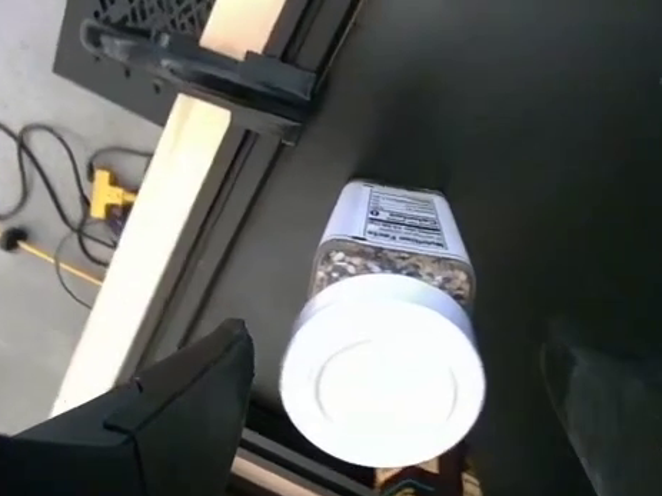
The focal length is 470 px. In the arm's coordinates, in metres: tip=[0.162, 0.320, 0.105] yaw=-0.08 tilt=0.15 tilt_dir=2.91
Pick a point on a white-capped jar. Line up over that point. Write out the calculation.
White-capped jar: at (386, 343)
Going straight down, the gripper lands at: (397, 343)
Gap right in the picture ≈ -0.001 m
Gap up in the picture ≈ 0.009 m
Picture right, in the arm's axes = (cos(yaw), sin(yaw)) = (cos(-0.08), sin(-0.08)) = (0.997, -0.080)
Picture up, in the arm's axes = (-sin(yaw), cos(yaw)) = (0.080, 0.997)
Move = gap right · picture right + gap up · picture up = -0.001 · (0.997, -0.080) + 0.009 · (0.080, 0.997) = (0.000, 0.009) m
Goal = tip + move = (0.162, 0.320) + (0.000, 0.009) = (0.162, 0.329) m
Distance to move = √(0.000² + 0.009²) = 0.009 m
Already lined up (within 0.02 m)? 0.009 < 0.02, so yes
